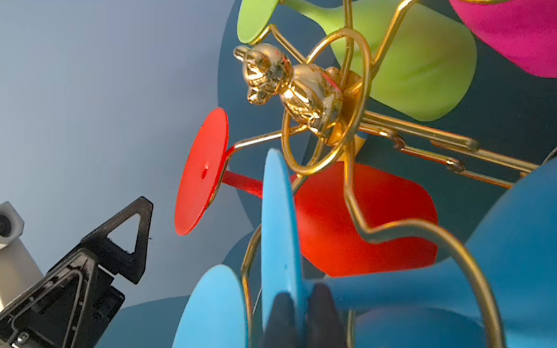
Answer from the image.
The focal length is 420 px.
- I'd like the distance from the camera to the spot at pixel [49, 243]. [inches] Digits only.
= 28.2
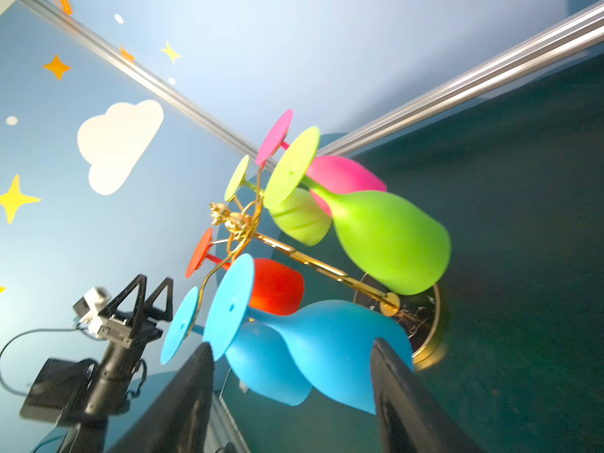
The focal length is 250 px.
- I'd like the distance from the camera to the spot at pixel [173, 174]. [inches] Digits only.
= 31.2
